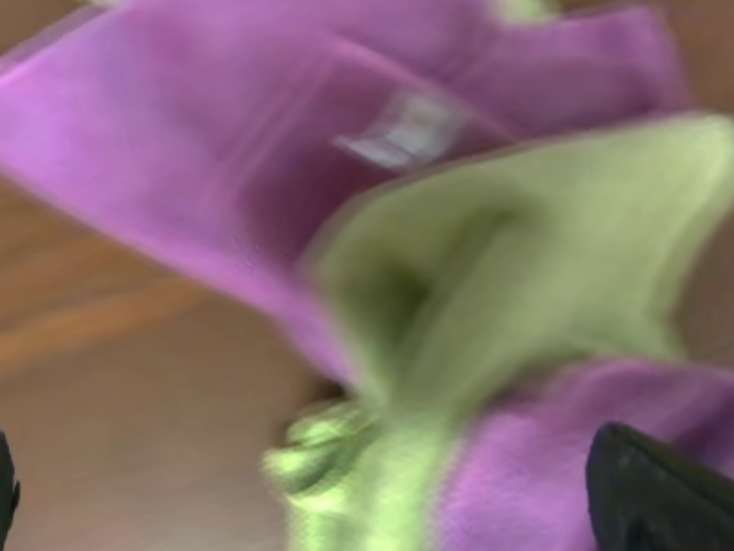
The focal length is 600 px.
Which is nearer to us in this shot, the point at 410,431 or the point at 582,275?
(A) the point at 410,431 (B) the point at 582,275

(A) the point at 410,431

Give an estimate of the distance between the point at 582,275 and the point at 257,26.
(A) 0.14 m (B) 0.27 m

(A) 0.14 m

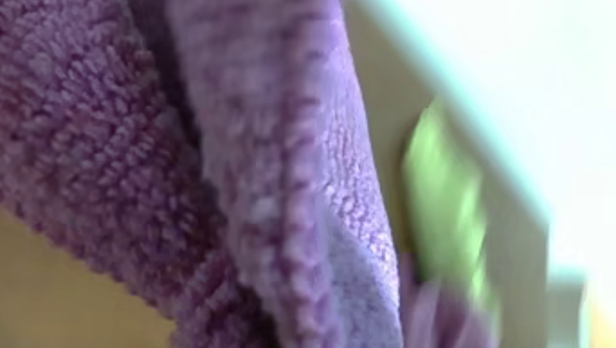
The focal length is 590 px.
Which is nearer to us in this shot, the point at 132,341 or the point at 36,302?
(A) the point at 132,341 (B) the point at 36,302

(B) the point at 36,302

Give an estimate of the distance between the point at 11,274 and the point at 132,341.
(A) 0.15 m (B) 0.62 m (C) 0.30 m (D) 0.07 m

(D) 0.07 m

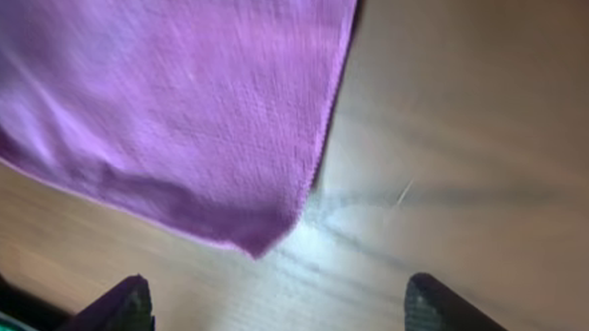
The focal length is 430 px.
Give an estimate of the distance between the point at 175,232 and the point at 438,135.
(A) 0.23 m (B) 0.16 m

(B) 0.16 m

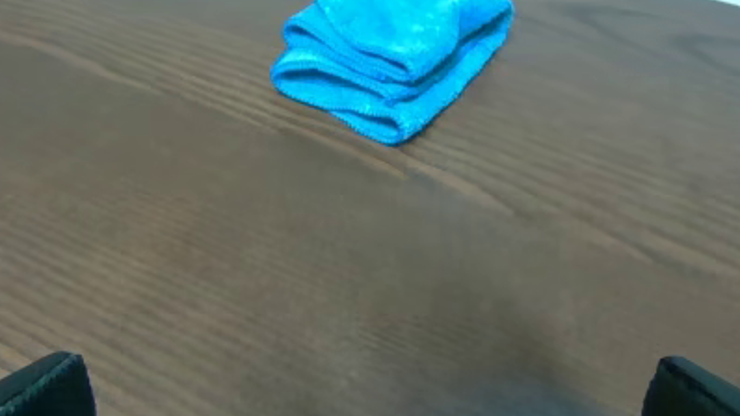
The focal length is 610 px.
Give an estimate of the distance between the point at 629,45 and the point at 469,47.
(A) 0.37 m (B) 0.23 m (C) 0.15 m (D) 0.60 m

(C) 0.15 m

